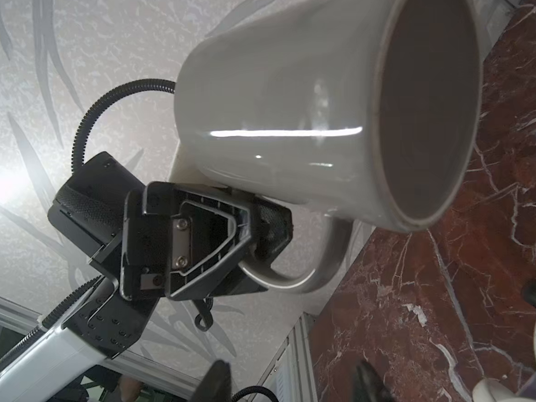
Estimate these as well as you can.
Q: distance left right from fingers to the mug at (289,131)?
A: right by 0.002 m
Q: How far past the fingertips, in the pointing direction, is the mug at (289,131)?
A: 0.025 m
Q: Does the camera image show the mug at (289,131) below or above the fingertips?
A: above
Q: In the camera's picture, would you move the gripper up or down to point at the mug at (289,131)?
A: up
